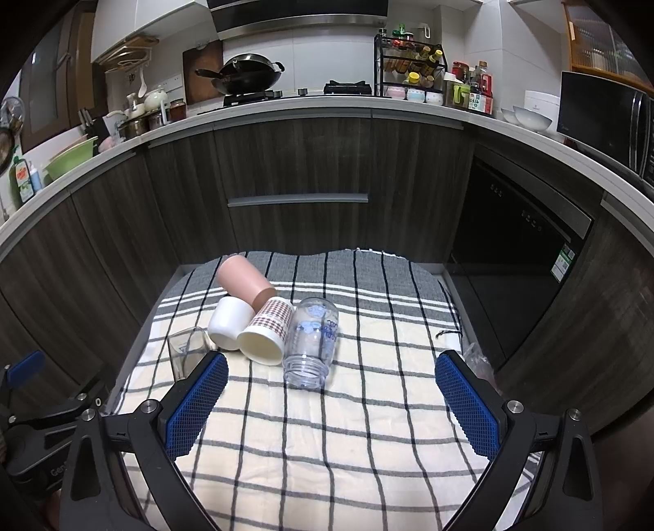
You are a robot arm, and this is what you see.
Could a parallel gripper set to 3 cm close around the plaid-patterned cup at pixel column 262, row 342?
No
What distance separates the white cup at pixel column 232, row 314 from the camera in centimeters? Just the number.
35.7
Estimate the real-world distance between the pink cup at pixel column 237, row 275 and the jar at pixel column 178, row 105. Measure in centimeters. Just the number.
132.6
